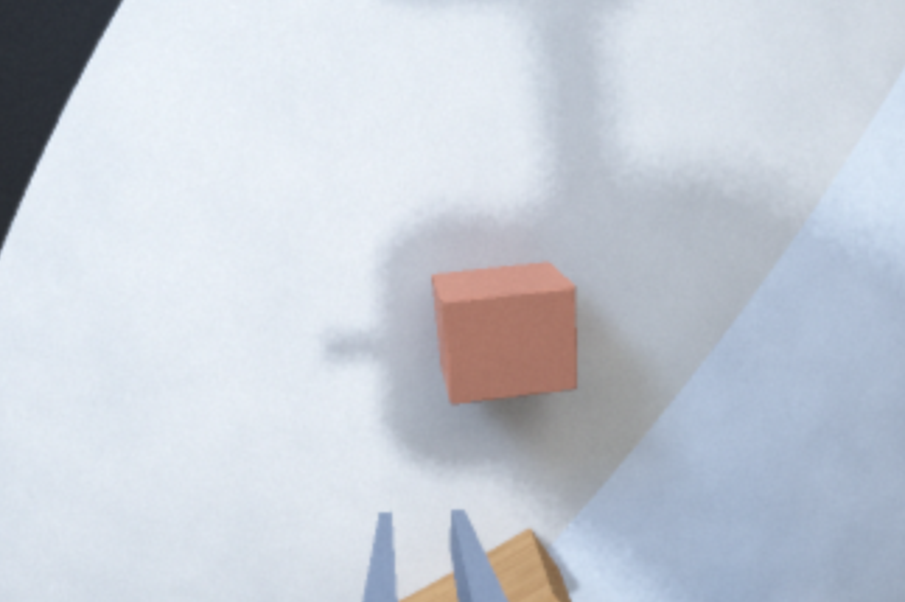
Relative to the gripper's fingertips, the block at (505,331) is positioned 1.6 inches right, 0.6 inches up and 4.4 inches forward.
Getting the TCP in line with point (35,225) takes 6.4 inches left and 2.2 inches up.
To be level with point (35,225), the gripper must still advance 6.1 inches.
